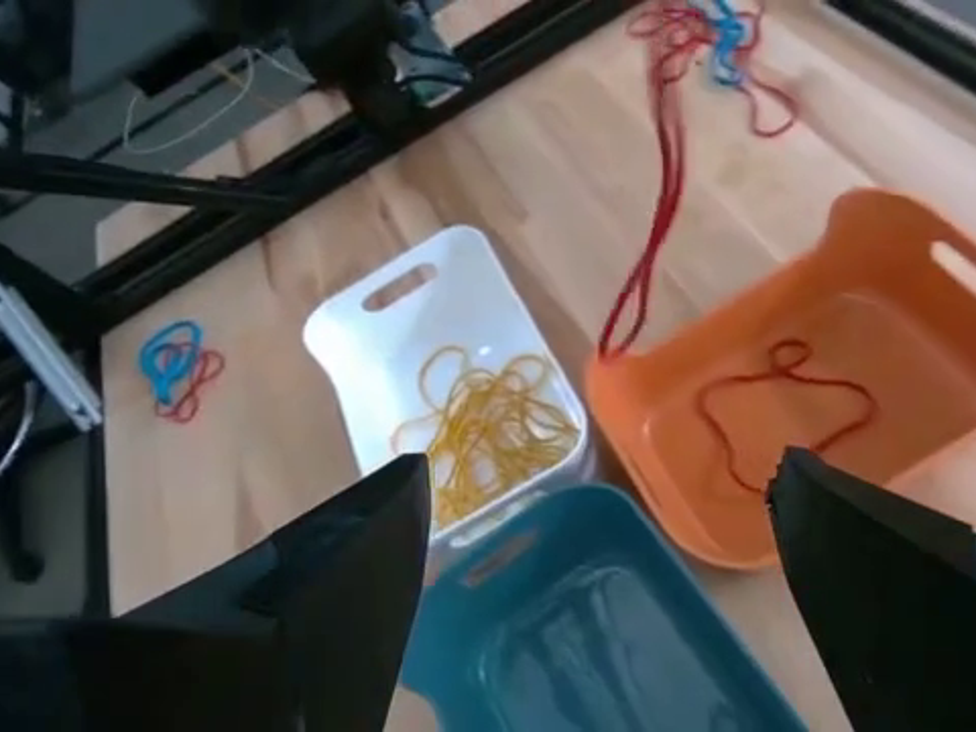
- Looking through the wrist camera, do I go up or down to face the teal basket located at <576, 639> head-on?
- Down.
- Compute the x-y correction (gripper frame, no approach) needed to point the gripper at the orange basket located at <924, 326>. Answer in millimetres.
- Right: 209 mm; down: 57 mm.
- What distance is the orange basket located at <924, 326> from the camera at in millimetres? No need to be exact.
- 384 mm.
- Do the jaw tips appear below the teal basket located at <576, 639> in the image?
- No.
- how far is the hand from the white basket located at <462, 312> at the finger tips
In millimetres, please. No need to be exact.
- 385 mm.
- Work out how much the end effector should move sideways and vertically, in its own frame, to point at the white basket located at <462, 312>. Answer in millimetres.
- Left: 73 mm; down: 77 mm.
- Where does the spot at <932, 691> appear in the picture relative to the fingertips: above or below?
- Below.
